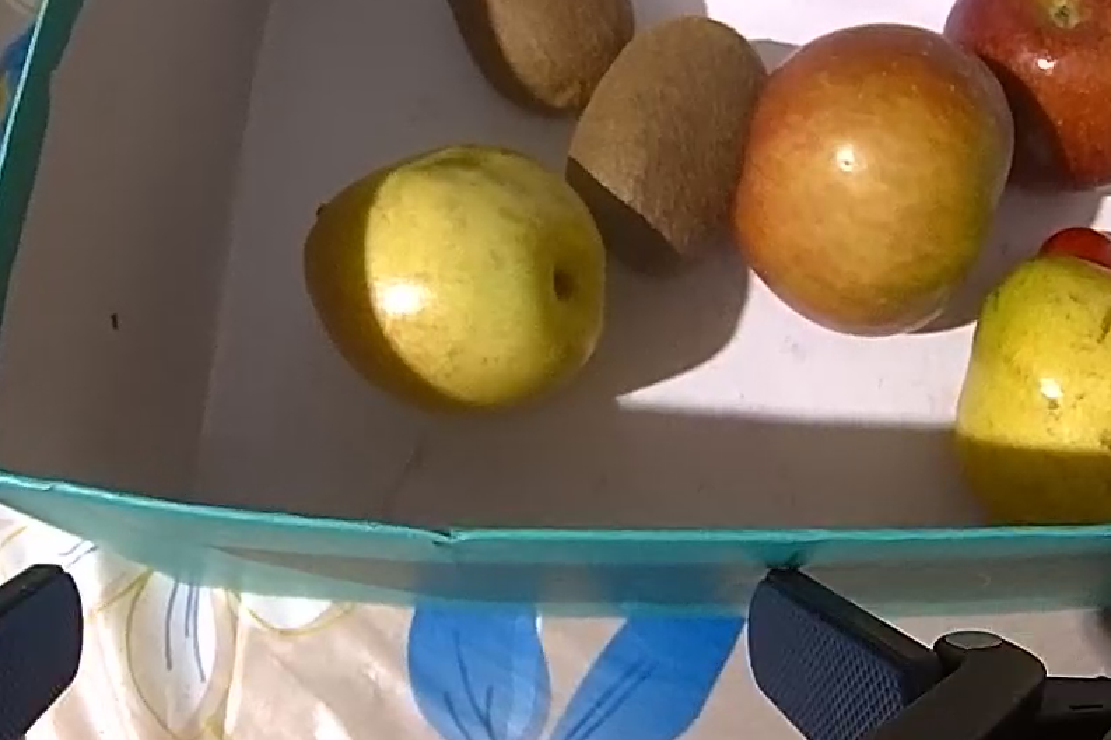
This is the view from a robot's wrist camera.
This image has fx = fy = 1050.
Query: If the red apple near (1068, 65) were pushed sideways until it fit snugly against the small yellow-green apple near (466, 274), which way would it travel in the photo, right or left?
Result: Left
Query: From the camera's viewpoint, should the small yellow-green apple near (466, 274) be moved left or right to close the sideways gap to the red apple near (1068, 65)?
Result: Right
